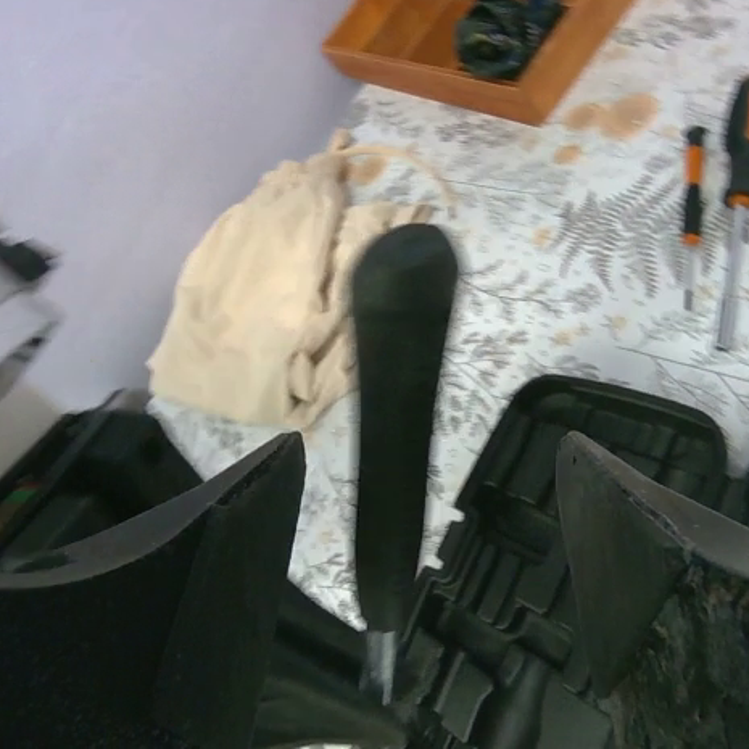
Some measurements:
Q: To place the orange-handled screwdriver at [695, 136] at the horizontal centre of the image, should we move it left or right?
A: left
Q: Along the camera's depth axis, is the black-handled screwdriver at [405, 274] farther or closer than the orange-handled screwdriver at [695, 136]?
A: closer
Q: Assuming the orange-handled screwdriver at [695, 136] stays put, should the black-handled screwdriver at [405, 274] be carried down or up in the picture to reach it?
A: up
